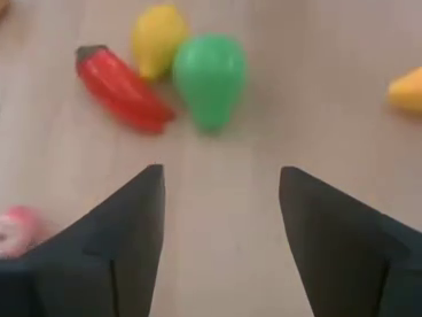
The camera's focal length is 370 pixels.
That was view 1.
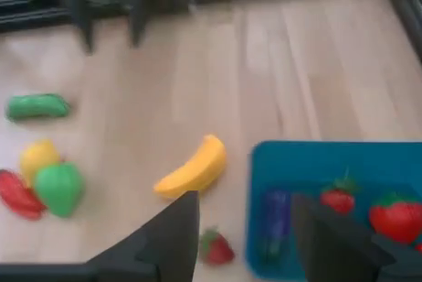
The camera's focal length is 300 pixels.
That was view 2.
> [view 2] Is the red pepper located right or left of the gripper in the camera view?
left
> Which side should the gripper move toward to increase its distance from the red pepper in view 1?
right
